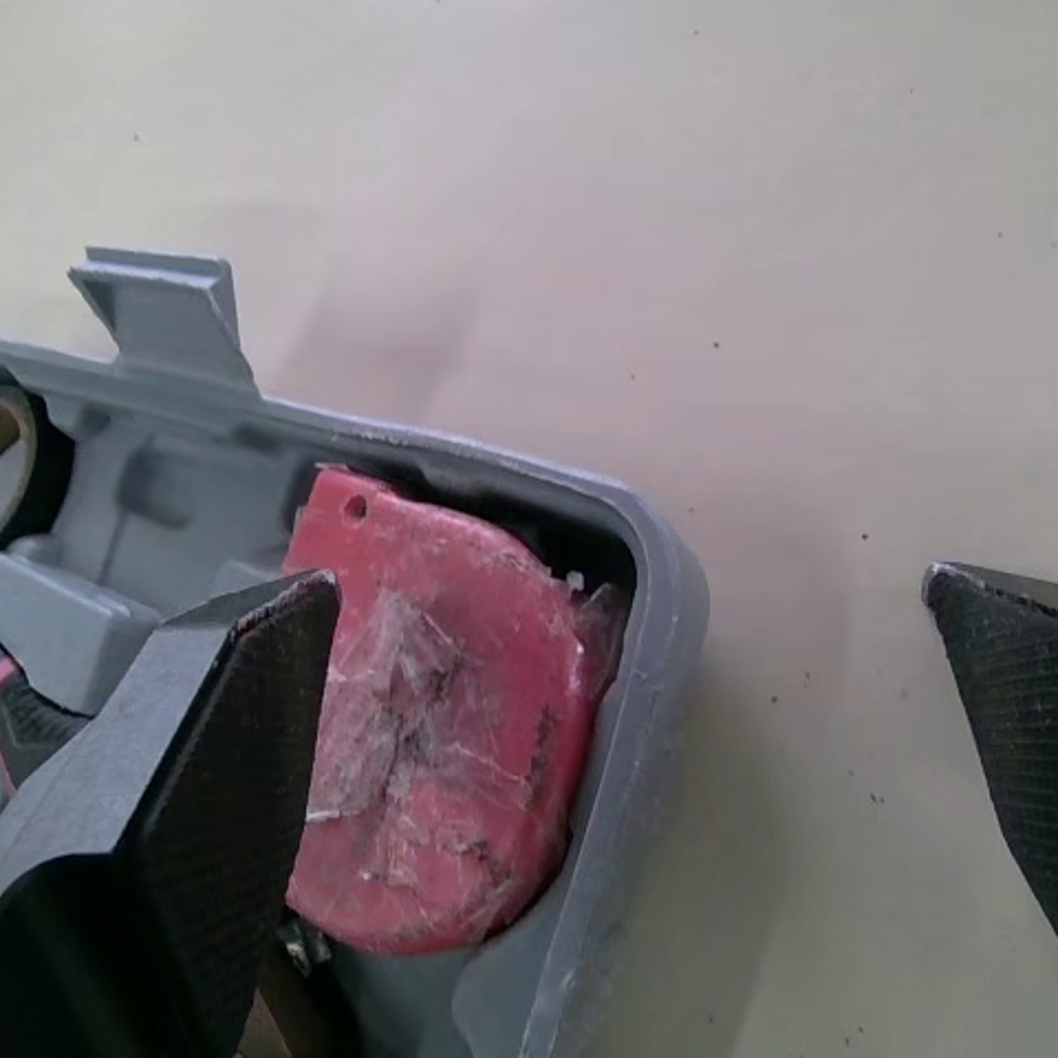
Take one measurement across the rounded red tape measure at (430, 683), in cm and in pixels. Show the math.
Real span ~ 5.4 cm
Edge pixels: (357, 949), (476, 518)
Apparent span = sqrt((476 - 357)**2 + (949 - 518)**2) = 447 px
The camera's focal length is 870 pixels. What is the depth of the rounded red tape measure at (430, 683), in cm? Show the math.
Depth = focal length * real span / apparent span = 870 * 5.4 / 447 = 10.5 cm
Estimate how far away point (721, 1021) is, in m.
0.097
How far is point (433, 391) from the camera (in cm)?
13.6
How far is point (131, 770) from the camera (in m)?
0.061
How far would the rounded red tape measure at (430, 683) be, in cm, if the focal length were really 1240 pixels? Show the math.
Depth = focal length * real span / apparent span = 1240 * 5.4 / 447 = 15.0 cm
